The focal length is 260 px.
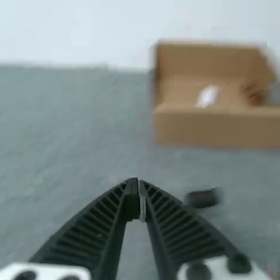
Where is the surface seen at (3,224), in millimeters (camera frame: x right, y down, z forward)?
(-136, 85, 272)

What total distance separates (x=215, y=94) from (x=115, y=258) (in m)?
0.375

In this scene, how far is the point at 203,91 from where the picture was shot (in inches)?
17.06

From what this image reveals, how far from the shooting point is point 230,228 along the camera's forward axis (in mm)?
265

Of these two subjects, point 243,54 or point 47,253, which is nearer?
point 47,253

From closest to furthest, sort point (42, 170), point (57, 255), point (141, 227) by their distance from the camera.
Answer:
point (57, 255), point (141, 227), point (42, 170)

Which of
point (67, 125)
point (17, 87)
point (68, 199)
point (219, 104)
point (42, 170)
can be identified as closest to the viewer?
point (68, 199)

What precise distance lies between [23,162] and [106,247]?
0.274m

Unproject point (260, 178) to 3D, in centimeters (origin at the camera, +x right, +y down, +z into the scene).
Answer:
(14.5, 4.6, 31.1)

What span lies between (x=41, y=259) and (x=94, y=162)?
250 mm

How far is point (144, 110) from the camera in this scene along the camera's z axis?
1.318 feet

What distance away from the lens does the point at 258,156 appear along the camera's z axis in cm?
33.5

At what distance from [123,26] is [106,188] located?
0.950 ft

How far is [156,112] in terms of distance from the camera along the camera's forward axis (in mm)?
313

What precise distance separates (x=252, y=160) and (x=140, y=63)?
275 millimetres

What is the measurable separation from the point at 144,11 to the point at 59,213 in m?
0.337

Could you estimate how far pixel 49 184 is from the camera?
0.306 meters

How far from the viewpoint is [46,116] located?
0.388m

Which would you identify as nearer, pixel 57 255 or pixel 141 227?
pixel 57 255

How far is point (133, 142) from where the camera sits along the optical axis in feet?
1.156

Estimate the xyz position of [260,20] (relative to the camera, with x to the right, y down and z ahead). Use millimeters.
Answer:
(200, -199, 429)

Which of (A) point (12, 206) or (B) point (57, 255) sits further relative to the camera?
(A) point (12, 206)

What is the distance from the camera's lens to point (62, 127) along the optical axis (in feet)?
1.226
